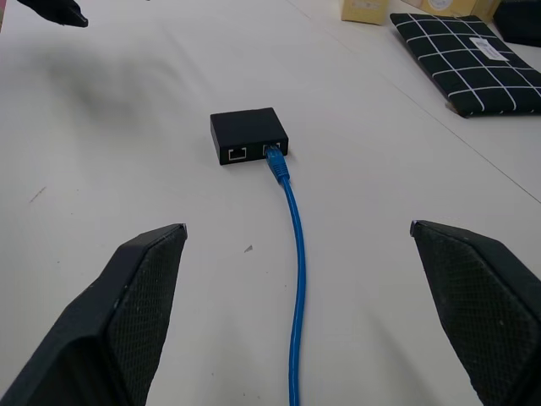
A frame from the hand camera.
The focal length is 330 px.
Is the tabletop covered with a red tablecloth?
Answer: No, the surface is plain white.
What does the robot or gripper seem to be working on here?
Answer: It seems to be plugging a network cable into, or unplugging it from, a small box.
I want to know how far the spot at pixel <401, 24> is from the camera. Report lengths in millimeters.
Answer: Along the camera's viewing axis, the spot at pixel <401, 24> is 463 mm out.
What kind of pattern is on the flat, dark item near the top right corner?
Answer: It has a grid of thin white lines on a dark background.
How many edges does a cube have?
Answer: Twelve edges
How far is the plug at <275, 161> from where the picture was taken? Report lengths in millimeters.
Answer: The camera sees the plug at <275, 161> at a depth of 264 mm.
